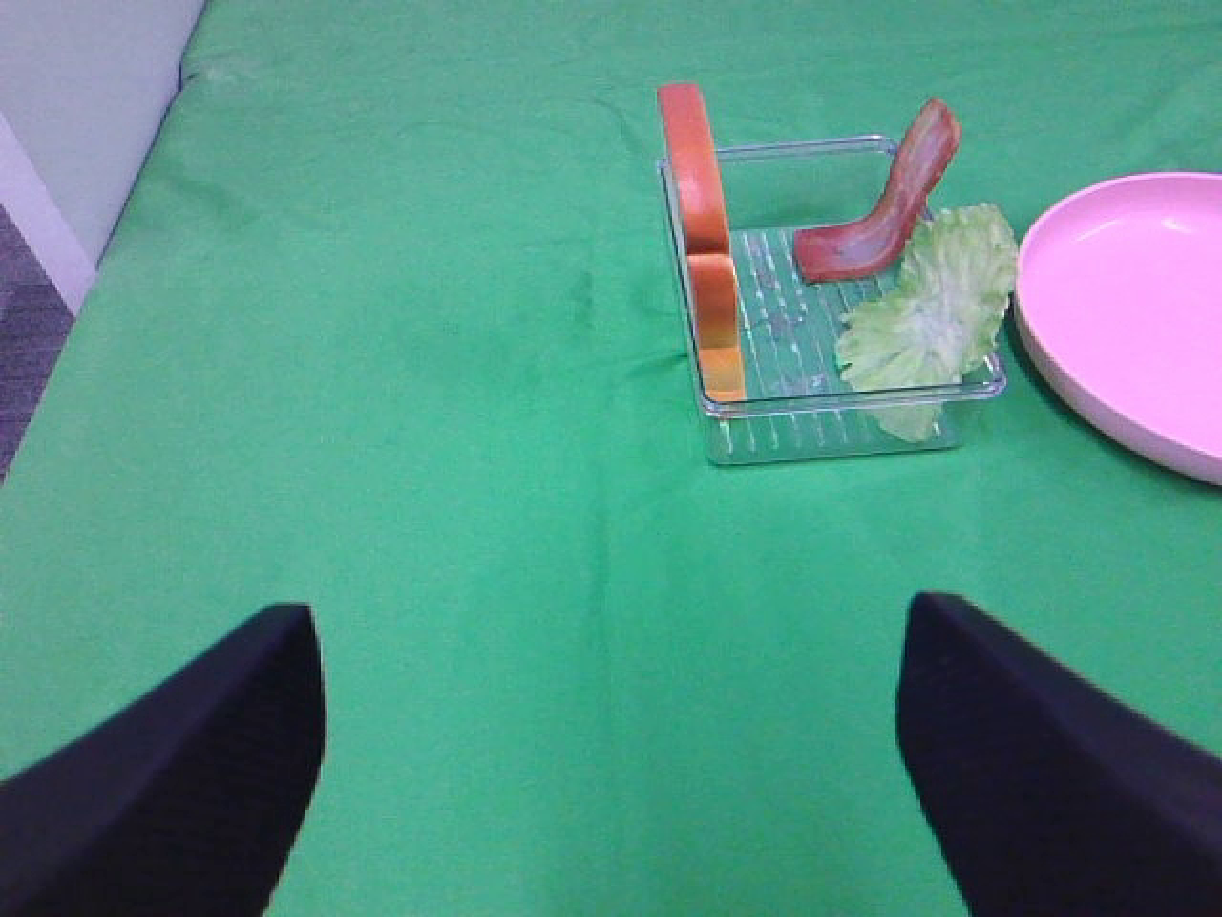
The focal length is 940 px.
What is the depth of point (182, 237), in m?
0.57
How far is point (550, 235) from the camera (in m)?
0.56
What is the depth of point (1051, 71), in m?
0.66
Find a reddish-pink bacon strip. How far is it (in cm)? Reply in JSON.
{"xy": [850, 249], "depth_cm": 53.6}
